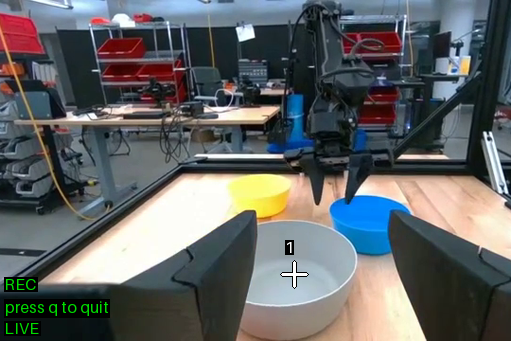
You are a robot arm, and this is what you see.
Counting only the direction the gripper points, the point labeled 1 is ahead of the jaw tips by 22 centimeters.
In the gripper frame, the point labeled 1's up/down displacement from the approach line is 20 centimeters down.
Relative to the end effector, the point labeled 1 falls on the left.
